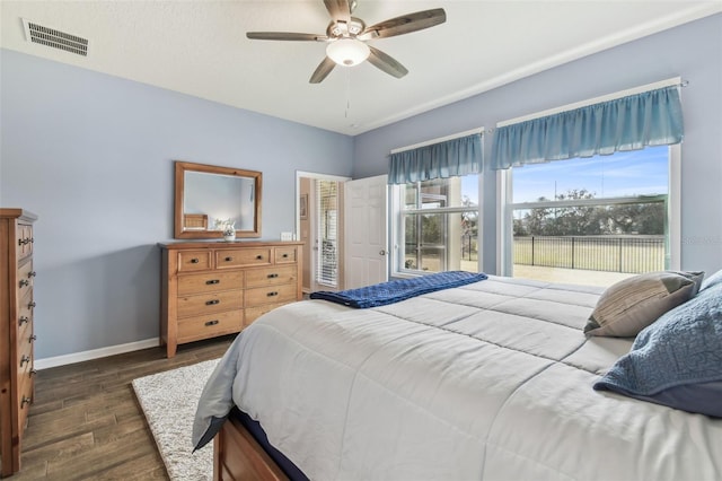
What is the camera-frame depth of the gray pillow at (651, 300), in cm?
103.7
